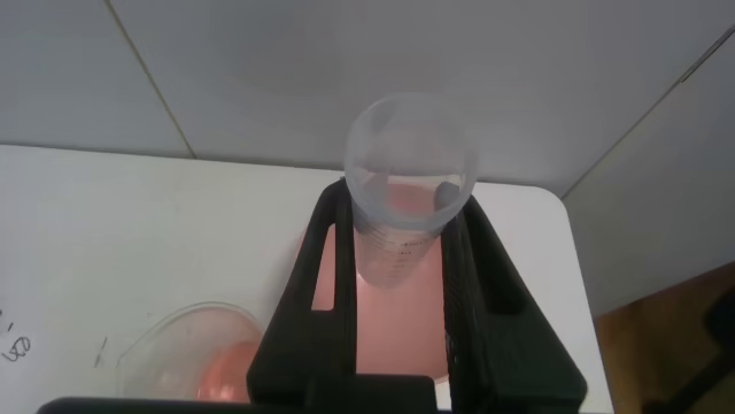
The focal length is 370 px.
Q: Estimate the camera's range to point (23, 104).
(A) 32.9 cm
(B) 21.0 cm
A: A
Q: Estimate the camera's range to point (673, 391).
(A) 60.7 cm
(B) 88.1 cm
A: B
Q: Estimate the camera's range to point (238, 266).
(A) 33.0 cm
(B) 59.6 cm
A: A
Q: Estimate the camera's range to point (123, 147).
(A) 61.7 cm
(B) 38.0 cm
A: B
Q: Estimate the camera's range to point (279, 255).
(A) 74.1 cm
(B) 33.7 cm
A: B
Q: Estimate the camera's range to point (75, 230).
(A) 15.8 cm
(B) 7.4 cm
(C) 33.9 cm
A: C
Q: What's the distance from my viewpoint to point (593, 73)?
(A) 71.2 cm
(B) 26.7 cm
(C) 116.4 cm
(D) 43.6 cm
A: B
